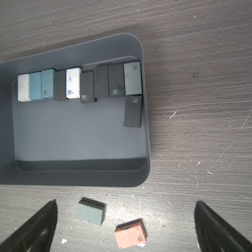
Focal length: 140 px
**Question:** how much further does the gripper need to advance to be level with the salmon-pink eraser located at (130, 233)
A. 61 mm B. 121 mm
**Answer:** A

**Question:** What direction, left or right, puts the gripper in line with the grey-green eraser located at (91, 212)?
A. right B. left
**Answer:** B

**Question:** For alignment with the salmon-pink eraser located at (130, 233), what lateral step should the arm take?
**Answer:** 2 mm to the right

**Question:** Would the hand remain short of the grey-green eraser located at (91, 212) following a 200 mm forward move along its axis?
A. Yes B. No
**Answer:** B

